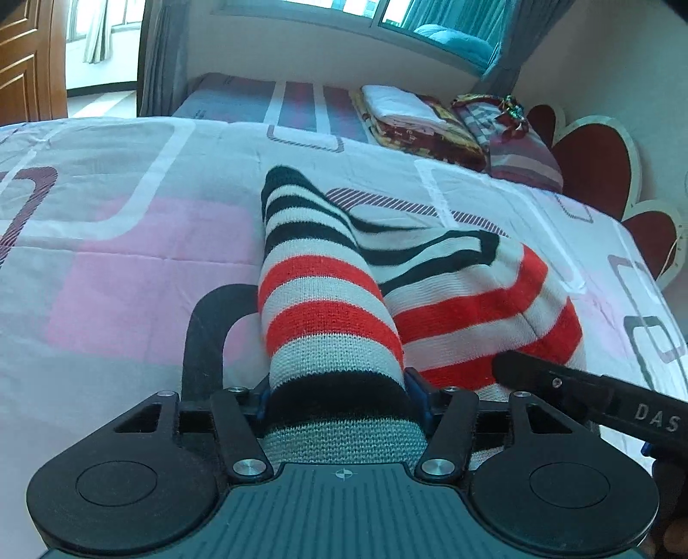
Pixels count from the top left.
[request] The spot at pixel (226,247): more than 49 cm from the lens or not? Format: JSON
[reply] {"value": false}
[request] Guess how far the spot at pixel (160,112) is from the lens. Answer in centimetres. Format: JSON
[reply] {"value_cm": 131}
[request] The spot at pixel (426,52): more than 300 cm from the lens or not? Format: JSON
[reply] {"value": false}
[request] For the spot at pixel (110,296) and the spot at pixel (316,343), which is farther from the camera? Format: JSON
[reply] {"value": "spot at pixel (110,296)"}
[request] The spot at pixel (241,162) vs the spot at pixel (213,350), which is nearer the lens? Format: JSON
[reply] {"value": "spot at pixel (213,350)"}
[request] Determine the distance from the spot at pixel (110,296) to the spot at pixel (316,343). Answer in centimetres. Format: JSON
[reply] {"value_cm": 18}
